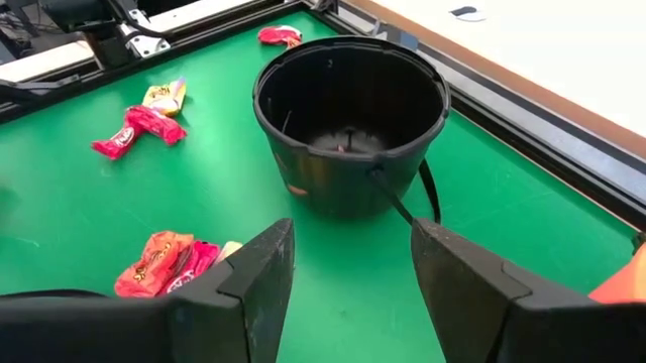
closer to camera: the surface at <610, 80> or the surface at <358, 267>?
the surface at <358, 267>
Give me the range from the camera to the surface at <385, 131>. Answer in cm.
40.6 centimetres
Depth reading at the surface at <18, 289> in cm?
33.2 centimetres
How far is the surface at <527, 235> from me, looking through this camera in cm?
34.5 centimetres
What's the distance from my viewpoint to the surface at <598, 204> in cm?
36.6 centimetres
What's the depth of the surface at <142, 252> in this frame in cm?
33.2 centimetres
